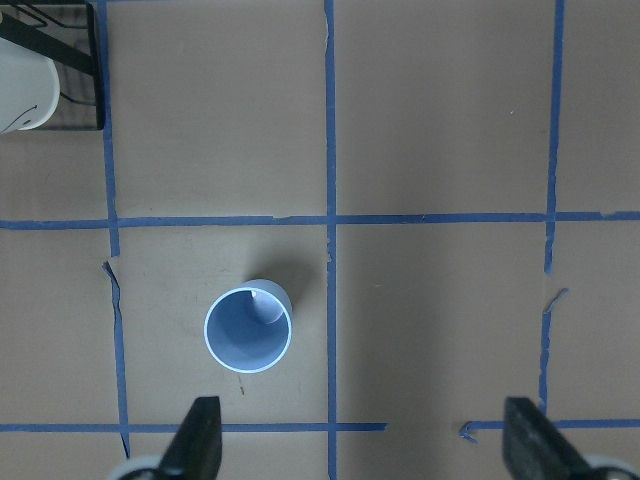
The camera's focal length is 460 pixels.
Looking down the gripper's axis, how far ahead of the tips is the cup @ [247, 322]? No need to be exact. -> 35 cm
How far do I shift left or right to line up with the cup @ [247, 322]? No need to be exact. -> Left: 10 cm
